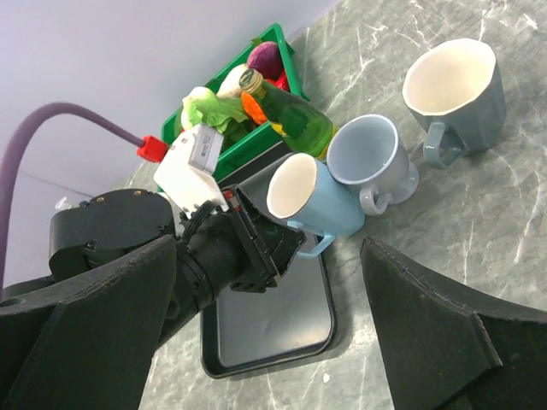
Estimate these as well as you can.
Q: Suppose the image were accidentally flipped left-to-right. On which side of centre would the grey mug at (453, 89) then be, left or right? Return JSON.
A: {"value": "left"}
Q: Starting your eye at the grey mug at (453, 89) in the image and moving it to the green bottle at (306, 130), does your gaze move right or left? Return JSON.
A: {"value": "left"}
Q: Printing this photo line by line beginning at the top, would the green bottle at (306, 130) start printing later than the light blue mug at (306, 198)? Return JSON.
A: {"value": "no"}
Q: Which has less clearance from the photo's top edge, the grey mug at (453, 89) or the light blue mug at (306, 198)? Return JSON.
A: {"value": "the grey mug"}
